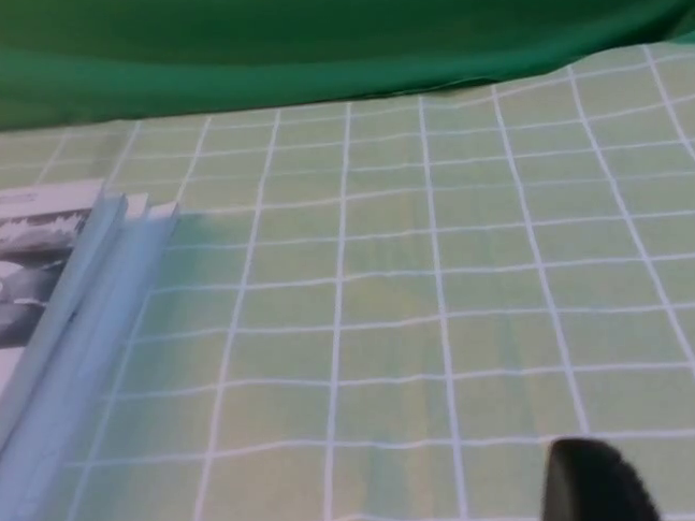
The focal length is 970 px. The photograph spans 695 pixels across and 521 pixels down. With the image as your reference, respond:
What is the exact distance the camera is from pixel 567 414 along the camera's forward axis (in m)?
0.356

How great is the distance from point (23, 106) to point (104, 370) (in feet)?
0.955

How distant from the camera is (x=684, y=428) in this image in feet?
1.119

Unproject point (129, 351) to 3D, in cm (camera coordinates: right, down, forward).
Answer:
(-9.7, 4.0, 43.1)

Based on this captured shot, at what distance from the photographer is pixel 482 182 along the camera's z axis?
0.508 metres

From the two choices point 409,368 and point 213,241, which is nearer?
point 409,368

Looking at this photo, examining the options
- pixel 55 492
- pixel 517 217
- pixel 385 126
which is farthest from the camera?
pixel 385 126

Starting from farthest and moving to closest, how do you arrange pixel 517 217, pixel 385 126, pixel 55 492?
pixel 385 126
pixel 517 217
pixel 55 492

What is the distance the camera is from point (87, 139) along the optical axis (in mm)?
619

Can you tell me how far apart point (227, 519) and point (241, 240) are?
0.186m

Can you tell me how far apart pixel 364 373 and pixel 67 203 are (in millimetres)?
179

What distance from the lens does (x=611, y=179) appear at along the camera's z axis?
0.488 meters

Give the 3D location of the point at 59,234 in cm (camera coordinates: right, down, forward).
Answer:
(-13.3, -1.2, 44.9)

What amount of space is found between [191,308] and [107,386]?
0.057 m

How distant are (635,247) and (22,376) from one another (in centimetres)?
26.5

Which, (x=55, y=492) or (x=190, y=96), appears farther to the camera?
(x=190, y=96)

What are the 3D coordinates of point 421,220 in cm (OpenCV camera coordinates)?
(3.7, -2.0, 48.6)

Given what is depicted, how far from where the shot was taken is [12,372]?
1.211 feet

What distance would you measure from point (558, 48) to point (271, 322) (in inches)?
11.50

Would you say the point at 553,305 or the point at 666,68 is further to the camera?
the point at 666,68

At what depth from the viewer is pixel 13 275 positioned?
0.426 m

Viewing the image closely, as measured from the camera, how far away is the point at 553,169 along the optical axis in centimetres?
50.6

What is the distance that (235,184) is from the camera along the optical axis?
545 mm
